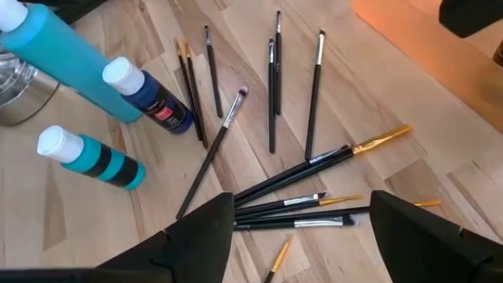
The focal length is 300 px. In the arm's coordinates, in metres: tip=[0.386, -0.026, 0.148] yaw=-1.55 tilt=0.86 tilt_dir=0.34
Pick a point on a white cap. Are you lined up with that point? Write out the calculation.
White cap: pixel (59, 142)
Spot straight below the gripper: (357, 251)
Gap right in the image ≈ -0.215 m
Gap up in the image ≈ 0.078 m
Image right, in the arm's axes = (cos(yaw), sin(yaw)) = (cos(-1.55), sin(-1.55)) = (0.021, -1.000)
Image up, in the arm's axes = (-sin(yaw), cos(yaw)) = (1.000, 0.021)
Move = gap right × image right + gap up × image up = -0.215 × (0.021, -1.000) + 0.078 × (1.000, 0.021) = (0.073, 0.217) m
Target = tip + move = (0.386, -0.026) + (0.073, 0.217) = (0.459, 0.191) m
Length of the move = √(0.073² + 0.217²) = 0.229 m
Lined up (within 0.02 m)? 0.229 ≥ 0.02, so no
